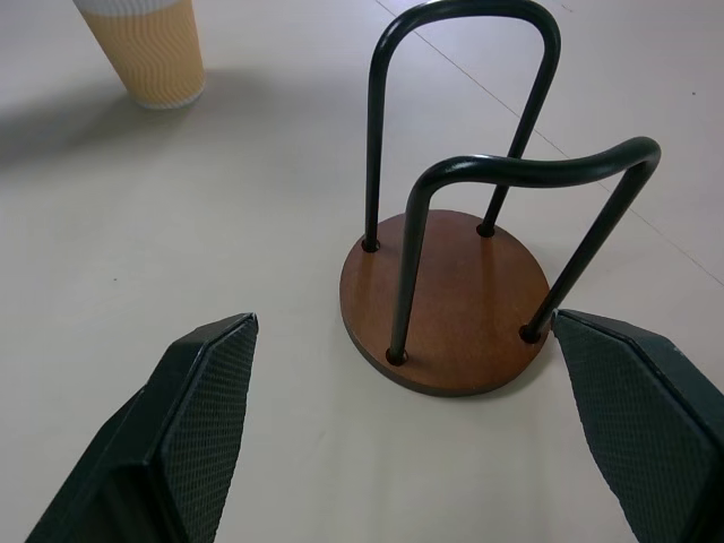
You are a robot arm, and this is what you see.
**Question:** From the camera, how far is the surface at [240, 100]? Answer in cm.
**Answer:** Roughly 32.4 centimetres from the viewpoint.

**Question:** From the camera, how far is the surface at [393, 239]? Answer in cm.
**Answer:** Roughly 23.3 centimetres from the viewpoint.

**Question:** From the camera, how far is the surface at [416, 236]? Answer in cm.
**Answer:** Roughly 12.7 centimetres from the viewpoint.

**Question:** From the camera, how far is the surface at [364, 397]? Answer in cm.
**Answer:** Roughly 19.1 centimetres from the viewpoint.

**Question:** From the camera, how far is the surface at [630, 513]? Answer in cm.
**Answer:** Roughly 7.3 centimetres from the viewpoint.

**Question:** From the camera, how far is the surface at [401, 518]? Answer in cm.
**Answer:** Roughly 16.1 centimetres from the viewpoint.

